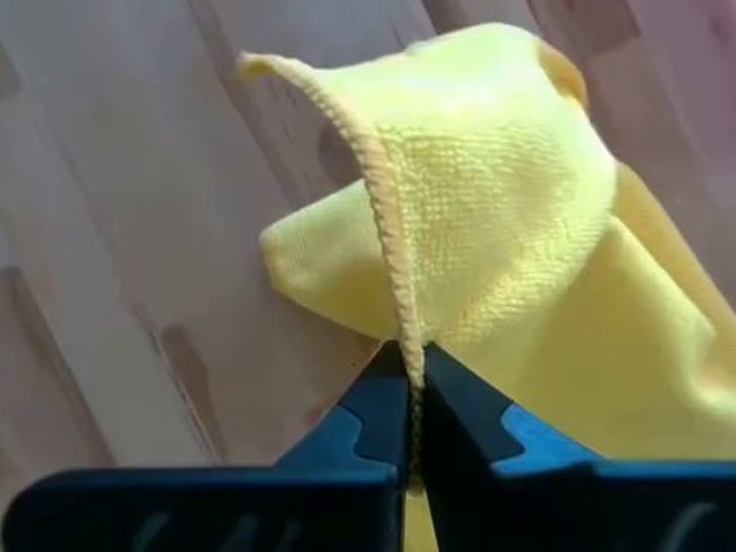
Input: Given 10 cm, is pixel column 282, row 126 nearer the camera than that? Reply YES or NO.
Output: NO
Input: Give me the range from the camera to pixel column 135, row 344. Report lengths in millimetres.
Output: 228 mm
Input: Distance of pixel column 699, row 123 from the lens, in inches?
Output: 9.3 in
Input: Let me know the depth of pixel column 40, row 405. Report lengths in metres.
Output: 0.227 m
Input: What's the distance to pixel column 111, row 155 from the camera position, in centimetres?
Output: 22.7 cm
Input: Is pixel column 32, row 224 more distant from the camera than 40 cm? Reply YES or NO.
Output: NO
